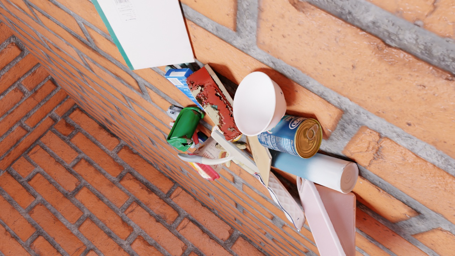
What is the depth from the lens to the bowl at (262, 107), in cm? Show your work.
Edge pixels: (255, 71), (255, 136)
Actual size parallel to the image plane ≈ 12.1 cm
Size in the image = 136 − 71 = 65 px
Focal length ≈ 330 px
Depth = focal length × actual size / size in the image = 330 × 12.1 / 65 = 61.4 cm
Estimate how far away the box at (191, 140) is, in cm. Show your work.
Edge pixels: (173, 121), (195, 147)
Actual size parallel to the image plane ≈ 12.4 cm
Size in the image = √((195 − 173)² + (147 − 121)²) = 34 px
Depth = focal length × actual size / size in the image = 330 × 12.4 / 34 = 120.4 cm
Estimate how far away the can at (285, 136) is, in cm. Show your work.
Edge pixels: (257, 135), (317, 152)
Actual size parallel to the image plane ≈ 12.3 cm
Size in the image = √((317 − 257)² + (152 − 135)²) = 62 px
Depth = focal length × actual size / size in the image = 330 × 12.3 / 62 = 65.5 cm
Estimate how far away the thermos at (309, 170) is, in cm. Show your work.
Edge pixels: (269, 151), (358, 175)
Actual size parallel to the image plane ≈ 20.1 cm
Size in the image = √((358 − 269)² + (175 − 151)²) = 92 px
Depth = focal length × actual size / size in the image = 330 × 20.1 / 92 = 72.1 cm
